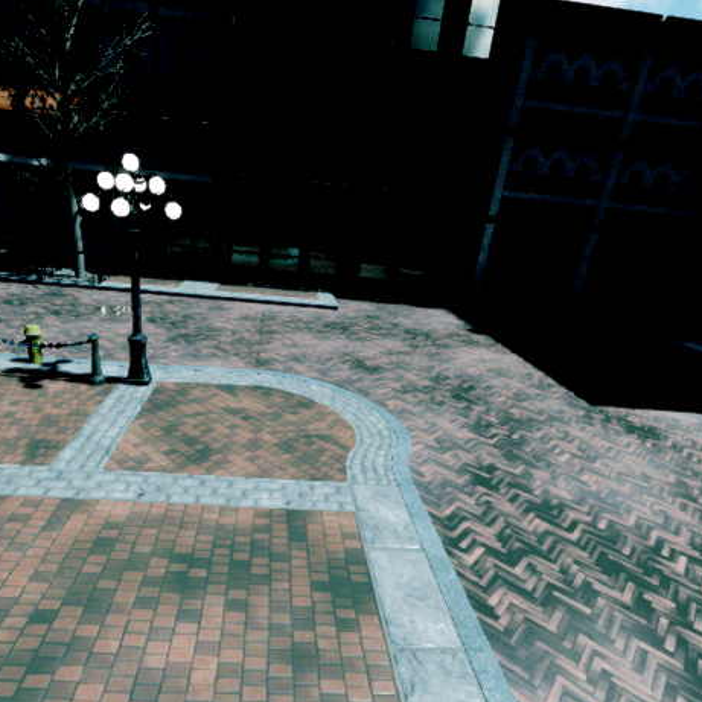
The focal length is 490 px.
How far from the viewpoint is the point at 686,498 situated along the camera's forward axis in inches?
292

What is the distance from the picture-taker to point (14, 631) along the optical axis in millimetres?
3418

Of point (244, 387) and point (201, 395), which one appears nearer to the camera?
point (201, 395)

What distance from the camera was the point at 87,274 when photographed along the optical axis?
17.2 meters

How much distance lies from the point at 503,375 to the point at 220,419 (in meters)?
7.43

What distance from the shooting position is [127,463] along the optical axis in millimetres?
5931

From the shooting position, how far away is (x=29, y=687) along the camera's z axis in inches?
119

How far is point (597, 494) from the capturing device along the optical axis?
7.18m

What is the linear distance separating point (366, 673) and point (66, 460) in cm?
446

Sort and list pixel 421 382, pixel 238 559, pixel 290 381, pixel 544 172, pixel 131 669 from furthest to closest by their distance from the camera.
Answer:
pixel 544 172 > pixel 421 382 > pixel 290 381 > pixel 238 559 > pixel 131 669

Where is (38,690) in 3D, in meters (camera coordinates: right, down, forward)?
(-2.21, 2.41, 3.02)

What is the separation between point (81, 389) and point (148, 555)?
4.54 m

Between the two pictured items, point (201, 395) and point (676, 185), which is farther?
point (676, 185)

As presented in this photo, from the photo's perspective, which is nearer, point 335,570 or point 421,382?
point 335,570

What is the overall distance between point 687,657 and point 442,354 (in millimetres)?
9315

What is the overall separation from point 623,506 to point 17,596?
24.1ft

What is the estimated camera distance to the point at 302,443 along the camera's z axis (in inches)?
281

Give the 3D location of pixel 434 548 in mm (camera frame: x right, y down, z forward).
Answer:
(891, 2160, 5174)

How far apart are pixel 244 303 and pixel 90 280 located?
17.6 ft

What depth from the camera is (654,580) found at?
17.9ft

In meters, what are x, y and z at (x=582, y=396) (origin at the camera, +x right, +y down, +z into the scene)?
(5.12, 1.10, 11.40)

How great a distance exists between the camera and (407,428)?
8458mm

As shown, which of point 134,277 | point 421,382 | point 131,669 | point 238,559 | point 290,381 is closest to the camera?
point 131,669
